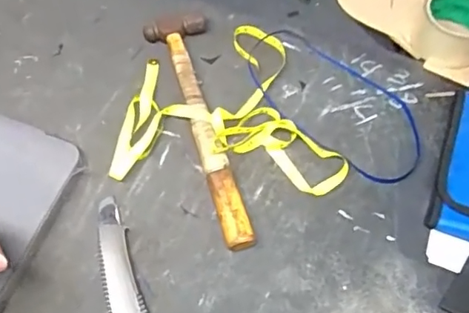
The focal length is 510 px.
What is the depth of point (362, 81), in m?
0.60
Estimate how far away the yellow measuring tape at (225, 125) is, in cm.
58.9
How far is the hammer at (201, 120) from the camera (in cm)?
57.9
